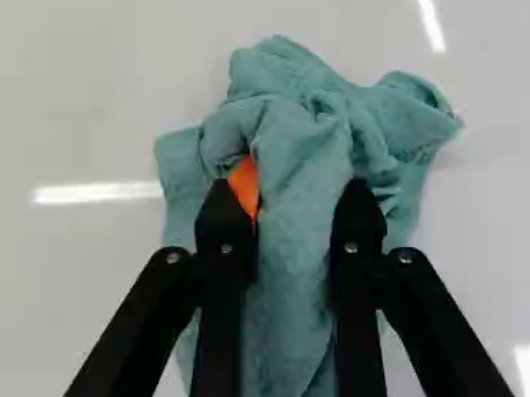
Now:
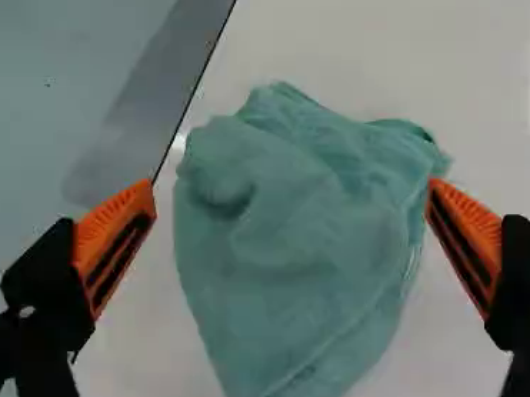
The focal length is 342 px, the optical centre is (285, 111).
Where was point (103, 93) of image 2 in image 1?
out of view
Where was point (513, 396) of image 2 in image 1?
on the gripper
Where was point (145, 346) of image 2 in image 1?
out of view
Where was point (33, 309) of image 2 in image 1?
on the gripper
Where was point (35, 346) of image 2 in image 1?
on the gripper
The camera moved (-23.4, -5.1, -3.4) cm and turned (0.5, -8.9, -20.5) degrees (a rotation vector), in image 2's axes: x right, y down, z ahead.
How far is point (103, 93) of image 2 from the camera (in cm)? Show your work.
Match in image 1: out of view, so can't triangulate
Depth ≈ 118.9 cm
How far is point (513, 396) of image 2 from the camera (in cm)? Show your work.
Match in image 1: it moves with the camera, so can't triangulate
Depth ≈ 8.2 cm
